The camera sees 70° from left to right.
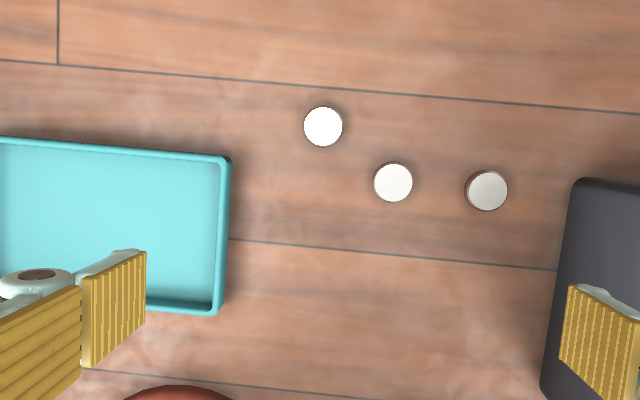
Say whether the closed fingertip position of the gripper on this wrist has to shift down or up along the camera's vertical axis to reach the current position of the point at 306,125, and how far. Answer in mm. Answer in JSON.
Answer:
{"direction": "up", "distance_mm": 107}

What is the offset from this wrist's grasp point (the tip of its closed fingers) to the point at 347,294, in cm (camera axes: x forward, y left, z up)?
(22.0, -1.2, -4.2)

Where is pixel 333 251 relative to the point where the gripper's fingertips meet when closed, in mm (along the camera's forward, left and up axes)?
(215, 1, -2)

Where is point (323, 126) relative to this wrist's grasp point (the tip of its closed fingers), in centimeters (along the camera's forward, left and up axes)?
(19.1, 1.0, 10.6)

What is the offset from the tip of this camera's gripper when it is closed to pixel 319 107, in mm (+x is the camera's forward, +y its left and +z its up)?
(189, 14, 122)

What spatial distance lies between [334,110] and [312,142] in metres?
0.032

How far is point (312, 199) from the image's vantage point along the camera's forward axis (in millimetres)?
405

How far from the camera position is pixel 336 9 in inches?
15.05

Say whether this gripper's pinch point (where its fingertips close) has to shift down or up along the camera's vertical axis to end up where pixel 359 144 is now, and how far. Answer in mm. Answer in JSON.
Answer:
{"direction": "up", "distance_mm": 92}

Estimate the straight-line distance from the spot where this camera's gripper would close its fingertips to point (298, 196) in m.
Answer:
0.218

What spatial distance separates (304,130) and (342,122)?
3.3cm

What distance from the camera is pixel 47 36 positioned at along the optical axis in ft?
1.301

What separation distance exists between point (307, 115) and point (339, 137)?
0.033 m

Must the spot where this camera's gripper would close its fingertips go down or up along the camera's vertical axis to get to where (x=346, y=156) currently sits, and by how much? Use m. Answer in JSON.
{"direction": "up", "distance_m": 0.082}

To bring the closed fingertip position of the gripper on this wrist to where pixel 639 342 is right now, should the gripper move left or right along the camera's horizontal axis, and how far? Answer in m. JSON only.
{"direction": "right", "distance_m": 0.090}

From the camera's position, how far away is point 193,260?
1.348 feet

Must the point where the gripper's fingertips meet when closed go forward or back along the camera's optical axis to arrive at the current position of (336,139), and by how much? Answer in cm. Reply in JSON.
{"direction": "forward", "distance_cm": 19.2}

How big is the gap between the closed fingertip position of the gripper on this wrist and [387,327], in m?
0.239

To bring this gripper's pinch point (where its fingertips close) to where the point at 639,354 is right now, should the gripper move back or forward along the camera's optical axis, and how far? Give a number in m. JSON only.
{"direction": "back", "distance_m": 0.046}

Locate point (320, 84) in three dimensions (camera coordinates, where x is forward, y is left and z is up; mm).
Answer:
(391, 0, 99)
